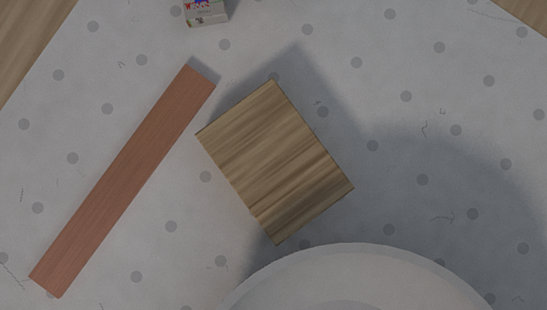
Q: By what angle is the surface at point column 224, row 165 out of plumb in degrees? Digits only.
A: 90
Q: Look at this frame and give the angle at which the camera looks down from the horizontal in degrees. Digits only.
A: 88
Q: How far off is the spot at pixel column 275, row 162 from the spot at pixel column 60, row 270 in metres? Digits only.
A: 0.131
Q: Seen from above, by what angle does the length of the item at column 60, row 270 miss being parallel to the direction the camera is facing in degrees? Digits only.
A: 37
